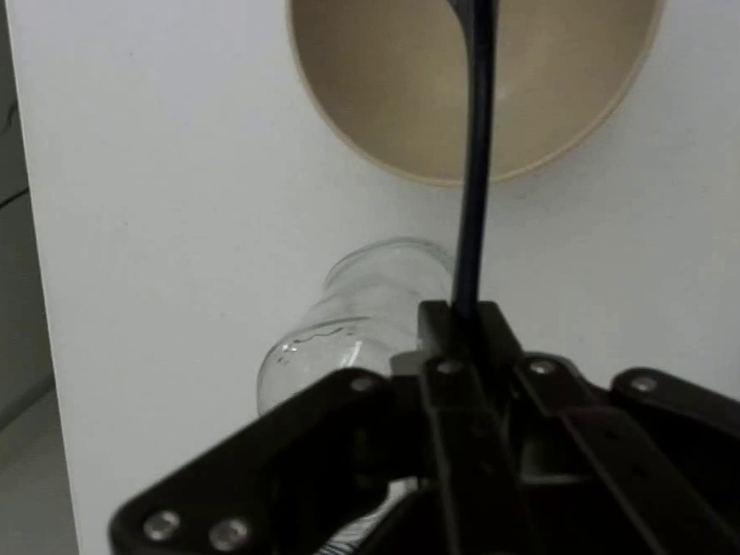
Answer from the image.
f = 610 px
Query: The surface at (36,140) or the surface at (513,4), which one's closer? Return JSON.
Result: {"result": "surface at (513,4)"}
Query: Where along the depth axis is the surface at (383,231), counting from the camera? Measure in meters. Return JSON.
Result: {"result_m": 0.363}
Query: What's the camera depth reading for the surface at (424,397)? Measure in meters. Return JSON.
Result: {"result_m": 0.117}
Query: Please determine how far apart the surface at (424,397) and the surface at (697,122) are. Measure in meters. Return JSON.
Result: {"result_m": 0.268}
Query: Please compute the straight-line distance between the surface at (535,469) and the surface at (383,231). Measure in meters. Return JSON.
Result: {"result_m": 0.254}
